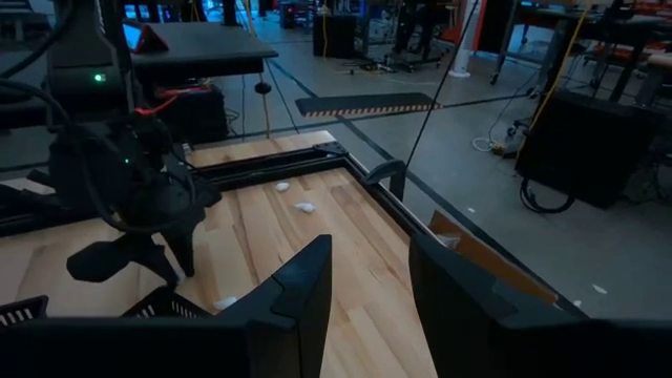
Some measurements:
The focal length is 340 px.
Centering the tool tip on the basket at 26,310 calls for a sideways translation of 0.342 metres to the left.
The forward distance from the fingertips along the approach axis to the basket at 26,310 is 0.193 metres.
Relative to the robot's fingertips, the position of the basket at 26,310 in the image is lower.
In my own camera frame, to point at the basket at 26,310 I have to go down.
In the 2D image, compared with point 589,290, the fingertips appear higher.
